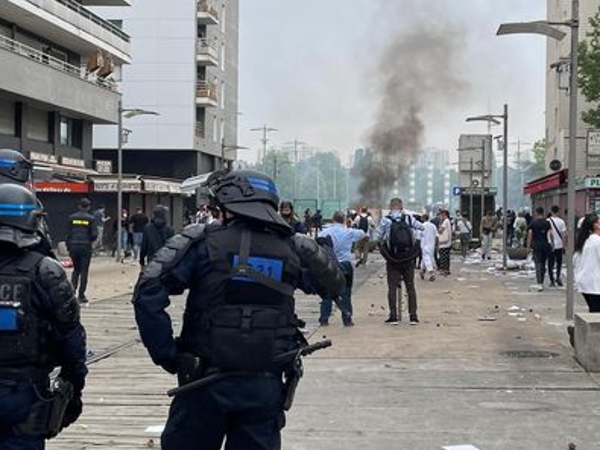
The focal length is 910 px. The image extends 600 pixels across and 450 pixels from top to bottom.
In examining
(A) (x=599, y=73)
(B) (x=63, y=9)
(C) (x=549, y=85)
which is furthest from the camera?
(C) (x=549, y=85)

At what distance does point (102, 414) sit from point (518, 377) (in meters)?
3.90

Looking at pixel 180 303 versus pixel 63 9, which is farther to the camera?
pixel 63 9

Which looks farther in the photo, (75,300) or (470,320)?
(470,320)

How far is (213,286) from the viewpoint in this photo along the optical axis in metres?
3.93

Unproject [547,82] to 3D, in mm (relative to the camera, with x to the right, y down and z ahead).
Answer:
(16659, -9554, 60289)

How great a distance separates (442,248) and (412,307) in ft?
34.1

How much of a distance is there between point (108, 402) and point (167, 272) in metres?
4.06

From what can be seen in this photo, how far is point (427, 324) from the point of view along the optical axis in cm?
1283

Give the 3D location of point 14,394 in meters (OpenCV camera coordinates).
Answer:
(-1.17, 0.69, 3.77)

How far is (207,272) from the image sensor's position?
3.96 meters

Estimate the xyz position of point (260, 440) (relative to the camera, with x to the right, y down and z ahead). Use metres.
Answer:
(-0.17, 0.92, 3.92)

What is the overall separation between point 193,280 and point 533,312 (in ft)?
36.9

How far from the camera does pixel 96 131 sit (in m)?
59.8

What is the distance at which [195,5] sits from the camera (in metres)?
58.5

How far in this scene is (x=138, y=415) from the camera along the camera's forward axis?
7152 mm

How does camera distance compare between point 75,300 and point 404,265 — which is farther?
point 404,265

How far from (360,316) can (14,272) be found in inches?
412

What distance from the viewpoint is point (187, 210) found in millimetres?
56123

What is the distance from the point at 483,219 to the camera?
32.3m

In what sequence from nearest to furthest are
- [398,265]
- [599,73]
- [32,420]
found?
[32,420] < [398,265] < [599,73]

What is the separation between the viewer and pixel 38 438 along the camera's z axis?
12.6ft

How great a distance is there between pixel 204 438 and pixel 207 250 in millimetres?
803
